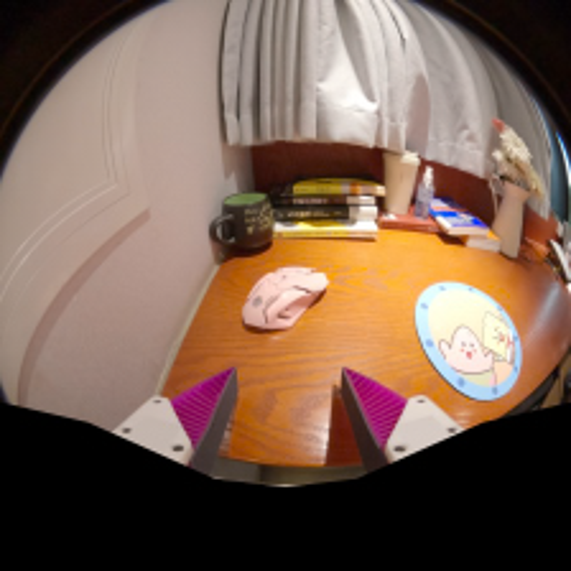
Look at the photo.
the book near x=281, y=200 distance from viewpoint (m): 0.445
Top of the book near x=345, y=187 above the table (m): 0.096
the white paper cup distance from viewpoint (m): 0.400
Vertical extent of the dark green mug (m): 0.098
